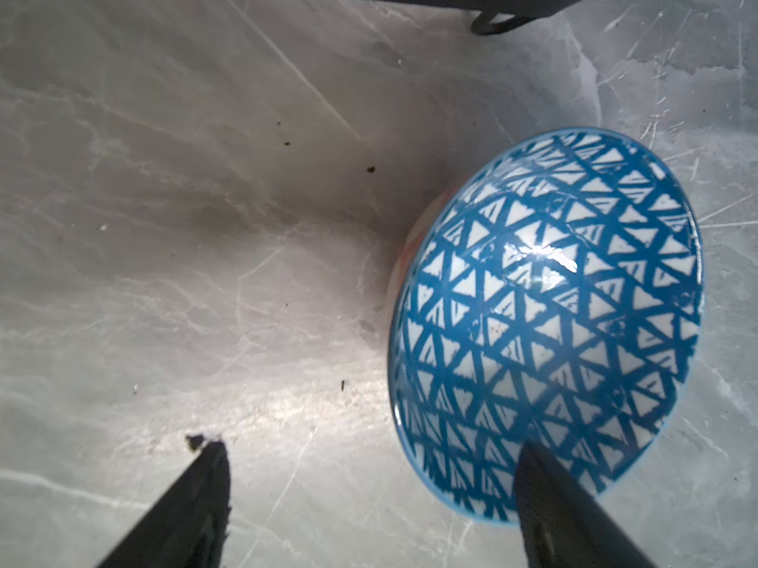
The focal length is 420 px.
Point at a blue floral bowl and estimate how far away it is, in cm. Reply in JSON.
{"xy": [546, 324], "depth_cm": 16.8}
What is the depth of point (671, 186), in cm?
13.1
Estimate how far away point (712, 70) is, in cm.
20.9
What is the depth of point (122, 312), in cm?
13.9
